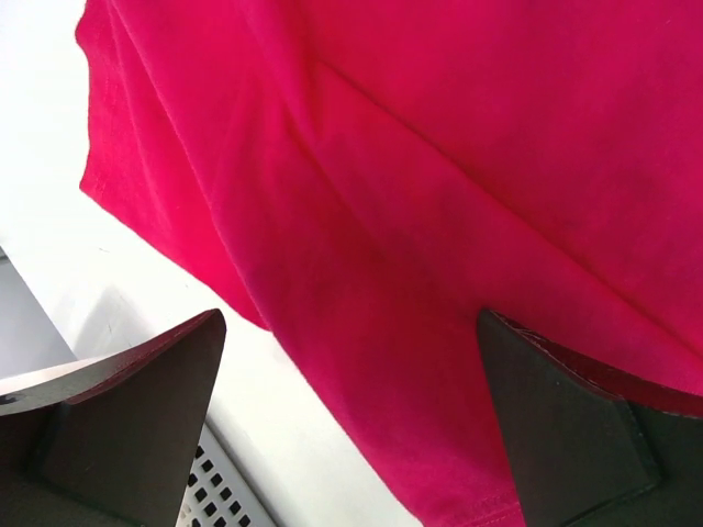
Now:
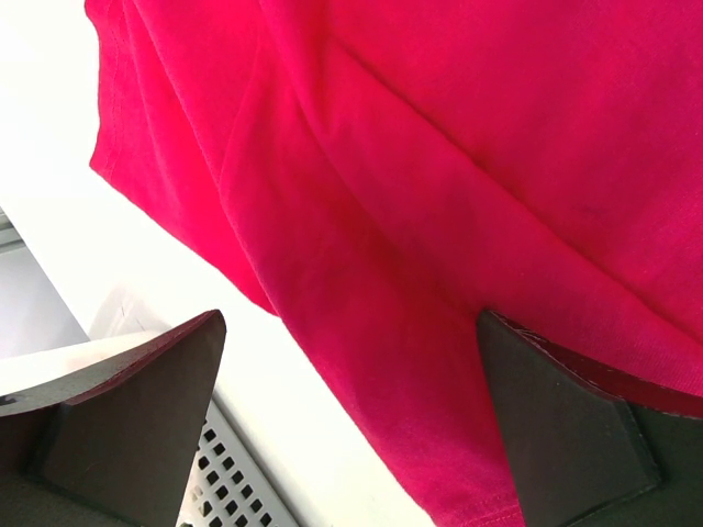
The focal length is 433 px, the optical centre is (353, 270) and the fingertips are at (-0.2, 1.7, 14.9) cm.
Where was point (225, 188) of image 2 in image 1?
[216, 205]
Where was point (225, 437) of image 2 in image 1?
[214, 454]
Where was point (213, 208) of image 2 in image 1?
[202, 229]
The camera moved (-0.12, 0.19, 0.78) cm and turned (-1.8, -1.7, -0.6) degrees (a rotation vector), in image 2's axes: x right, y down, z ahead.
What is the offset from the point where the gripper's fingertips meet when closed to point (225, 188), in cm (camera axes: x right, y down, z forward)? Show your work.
Match in image 1: (216, 205)
Lens distortion: small
Without the rotation = (216, 205) rotated by (1.8, 1.7, 0.6) degrees = (230, 190)
Parallax in x = 230 - 225 = 5 px, too small to triangulate
Estimated depth ≈ 16.8 cm
Right of the camera = (x - centre x) × depth / focal length = (225 - 353) × 16.8 / 433 = -5.0 cm
Down from the camera = (y - centre y) × depth / focal length = (188 - 270) × 16.8 / 433 = -3.2 cm
From the fingertips = (right, down, depth) - fingertips = (-5.0, -3.2, 16.8) - (-0.2, 1.7, 14.9) = (-4.8, -4.9, 1.9) cm
Would closing now pinch that exact spot? no
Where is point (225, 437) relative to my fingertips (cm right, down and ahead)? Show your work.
Match in image 1: (214, 454)
Lens distortion: small
Without the rotation = (214, 454) rotated by (1.8, 1.7, 0.6) degrees = (228, 435)
Parallax in x = 228 - 225 = 3 px, too small to triangulate
Estimated depth ≈ 28.0 cm
Right of the camera ≈ -8.4 cm
Down from the camera ≈ 10.9 cm
From the fingertips = (right, down, depth) - fingertips = (-8.4, 10.9, 28.0) - (-0.2, 1.7, 14.9) = (-8.2, 9.2, 13.1) cm
Would closing now pinch that exact spot? no
